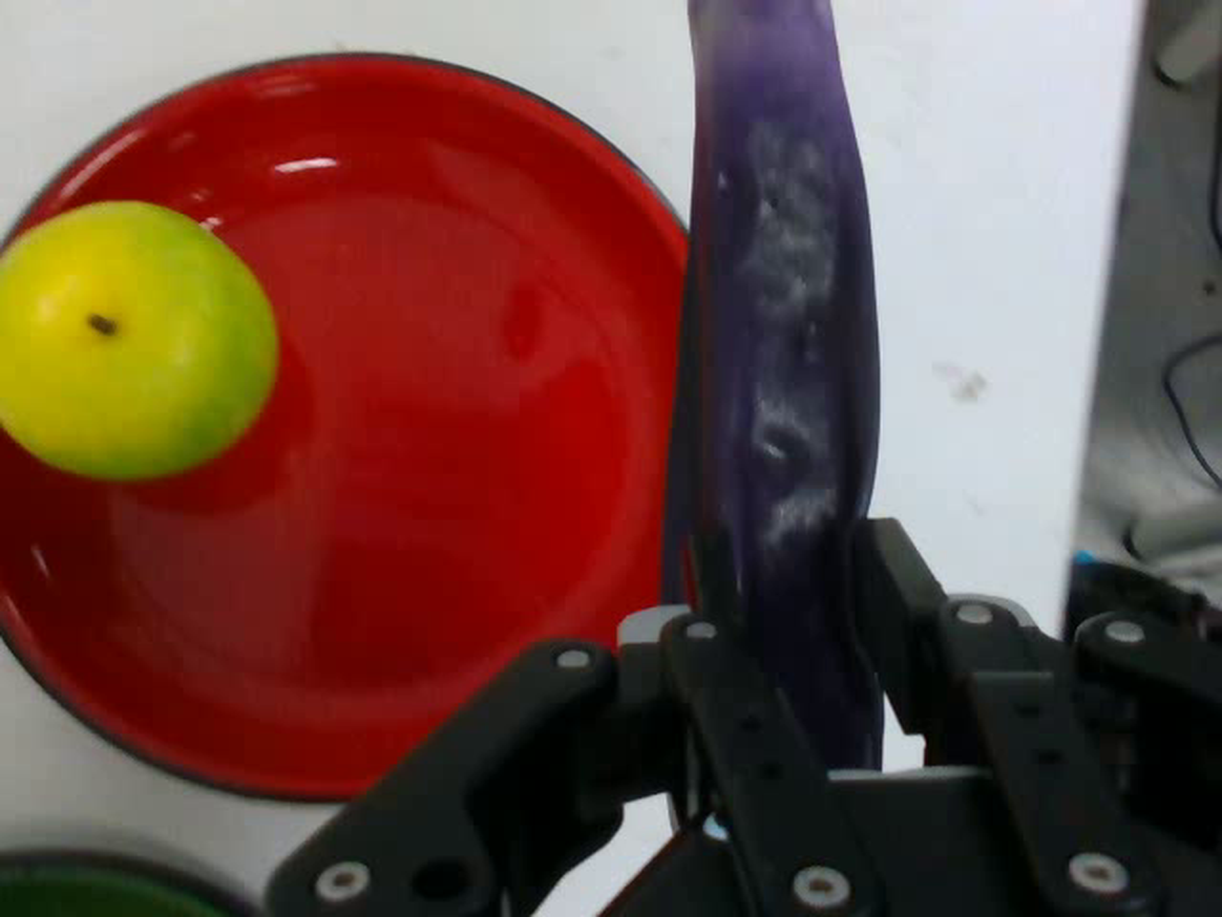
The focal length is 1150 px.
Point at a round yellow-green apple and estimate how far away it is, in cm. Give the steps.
Position in the image: (132, 342)
Edges: (139, 201), (139, 478)
Size in pixels = 478 - 201 = 277 px
Real size ~ 8.1 cm
Depth = focal length * real size / size in pixels = 1150 * 8.1 / 277 = 33.6 cm
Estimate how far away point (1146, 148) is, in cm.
109.1
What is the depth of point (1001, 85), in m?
0.456
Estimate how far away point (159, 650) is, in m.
0.364
